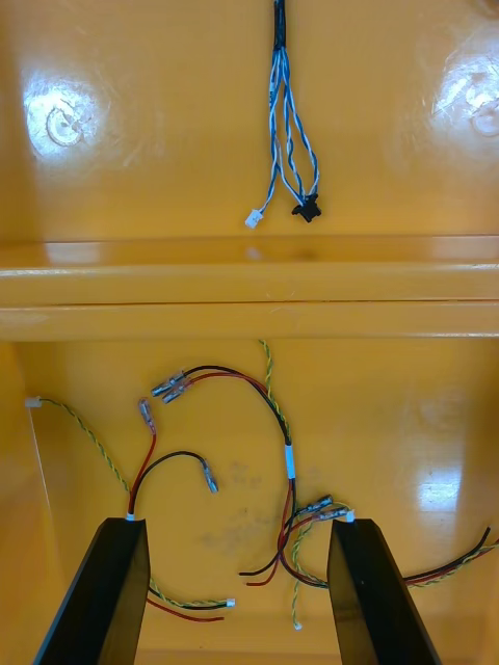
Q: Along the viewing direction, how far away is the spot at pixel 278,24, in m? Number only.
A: 0.181
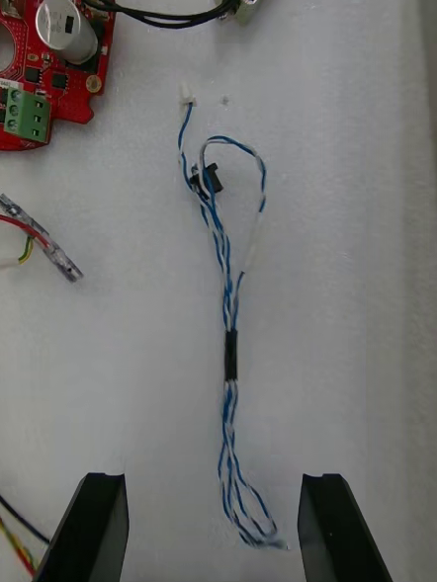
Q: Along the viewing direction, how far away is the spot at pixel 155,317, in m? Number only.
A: 0.156
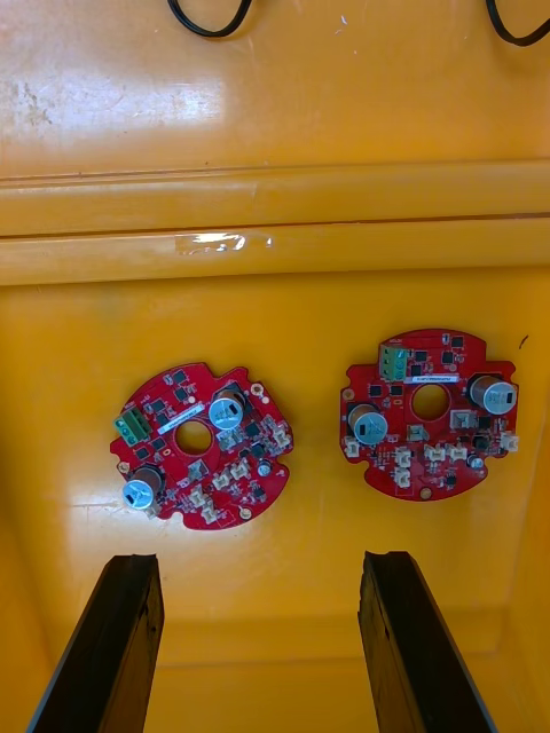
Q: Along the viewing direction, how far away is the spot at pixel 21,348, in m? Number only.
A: 0.224
